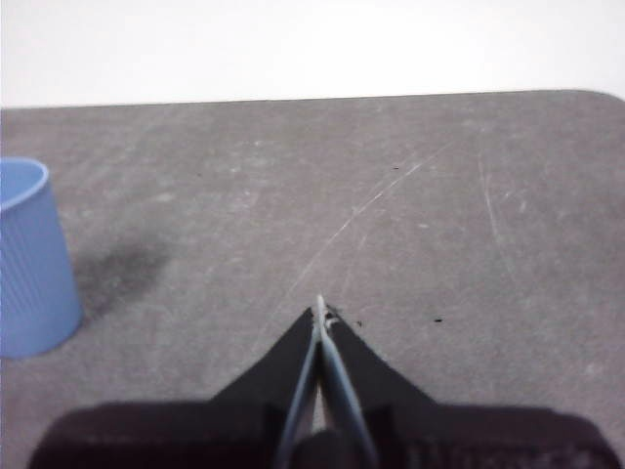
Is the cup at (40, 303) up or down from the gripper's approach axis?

Down.

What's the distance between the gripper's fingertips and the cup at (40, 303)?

Approximately 205 millimetres.

